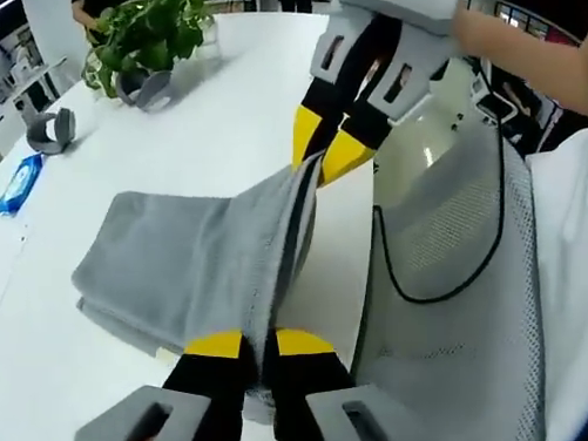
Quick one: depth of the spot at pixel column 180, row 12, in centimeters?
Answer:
Looks like 41.5 cm.
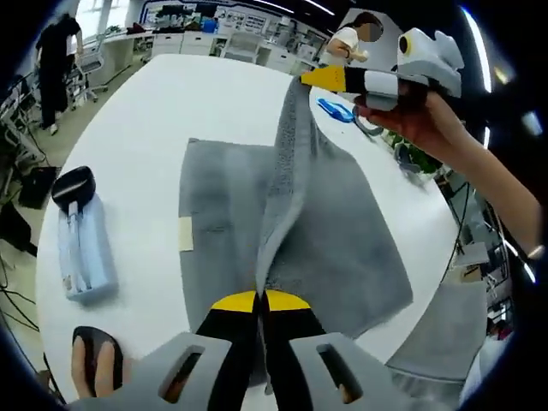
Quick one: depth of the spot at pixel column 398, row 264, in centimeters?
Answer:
Looks like 28.0 cm.
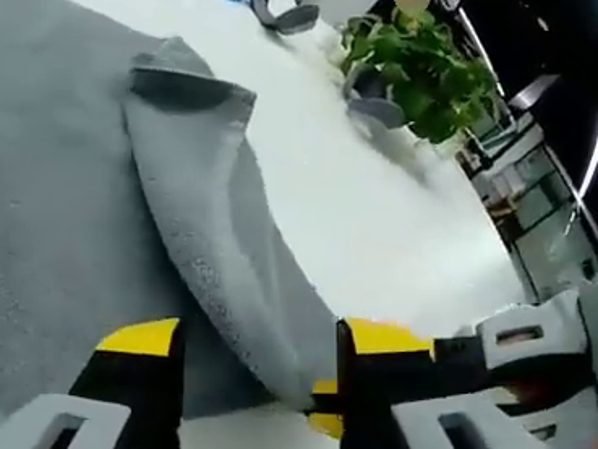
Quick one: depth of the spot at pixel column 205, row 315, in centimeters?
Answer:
Looks like 19.3 cm.
